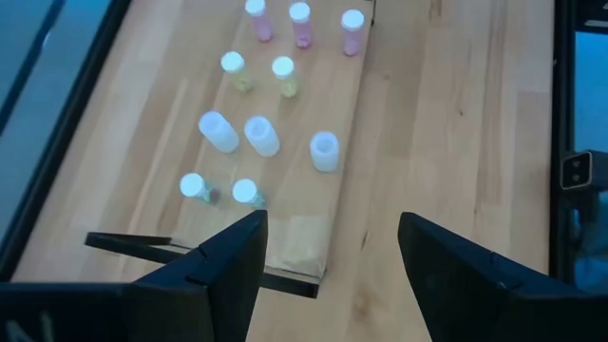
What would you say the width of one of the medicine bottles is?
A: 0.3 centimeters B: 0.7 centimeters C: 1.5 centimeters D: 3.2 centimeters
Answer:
D
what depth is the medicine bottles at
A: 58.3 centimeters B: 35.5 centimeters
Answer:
B
